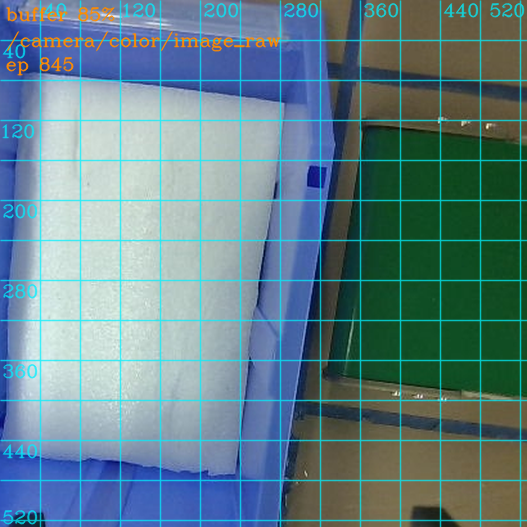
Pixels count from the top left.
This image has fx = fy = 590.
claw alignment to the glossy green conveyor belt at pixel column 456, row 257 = 6.2 in to the right, 2.7 in up.
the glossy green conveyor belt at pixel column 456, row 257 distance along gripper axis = 8.2 in.
